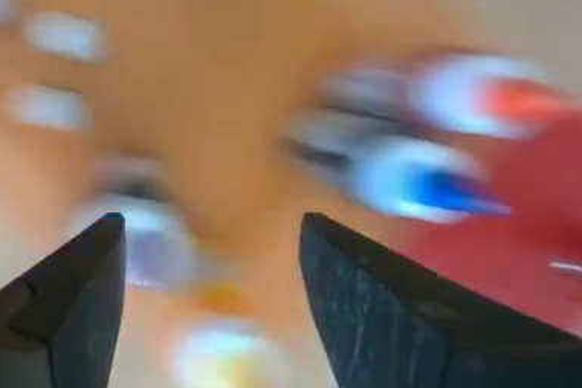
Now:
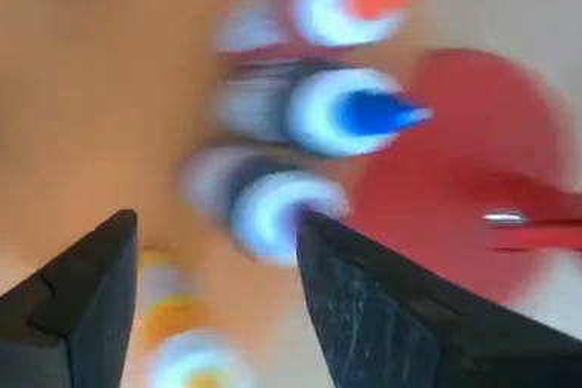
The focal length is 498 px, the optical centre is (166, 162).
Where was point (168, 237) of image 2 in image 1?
[225, 228]
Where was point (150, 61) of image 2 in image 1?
[252, 69]
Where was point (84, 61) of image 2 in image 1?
[195, 55]
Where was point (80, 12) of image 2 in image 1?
[203, 10]
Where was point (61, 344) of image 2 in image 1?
on the gripper
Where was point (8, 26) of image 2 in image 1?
[138, 7]
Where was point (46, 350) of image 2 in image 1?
on the gripper
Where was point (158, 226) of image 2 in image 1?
[218, 216]
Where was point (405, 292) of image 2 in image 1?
on the gripper
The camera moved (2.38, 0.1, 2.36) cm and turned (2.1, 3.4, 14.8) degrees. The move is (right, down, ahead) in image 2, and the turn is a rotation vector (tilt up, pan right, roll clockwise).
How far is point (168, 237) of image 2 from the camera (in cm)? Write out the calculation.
Match in image 1: (225, 228)
Lens distortion: small
Corrected for the turn = (225, 228) rotated by (-2.1, -3.4, -14.8) degrees = (213, 233)
Parallax in x = 213 − 168 = 45 px
Pixels from centre = 213 − 166 = 47 px
Depth = (focal length × move right − pixels from centre × move ahead) / parallax = (498 × 2.38 − 47 × 2.36) / 45 = (1185.24 − 110.92) / 45 = 1074.32 / 45 = 23.9 cm
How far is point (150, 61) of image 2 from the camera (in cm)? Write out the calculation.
Match in image 1: (252, 69)
Lens distortion: small
Corrected for the turn = (252, 69) rotated by (-2.1, -3.4, -14.8) degrees = (198, 73)
Parallax in x = 198 − 150 = 48 px
Pixels from centre = 198 − 166 = 32 px
Depth = (focal length × move right − pixels from centre × move ahead) / parallax = (498 × 2.38 − 32 × 2.36) / 48 = (1185.24 − 75.52) / 48 = 1109.72 / 48 = 23.1 cm
